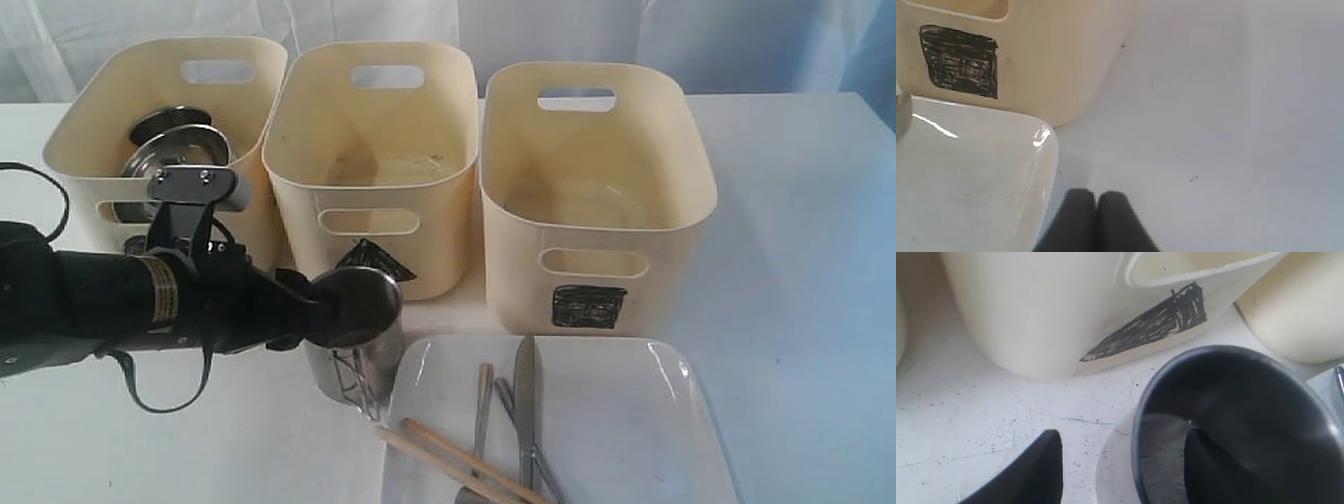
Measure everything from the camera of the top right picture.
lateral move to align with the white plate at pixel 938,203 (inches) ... 4 to the left
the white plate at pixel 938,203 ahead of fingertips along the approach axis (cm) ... 18
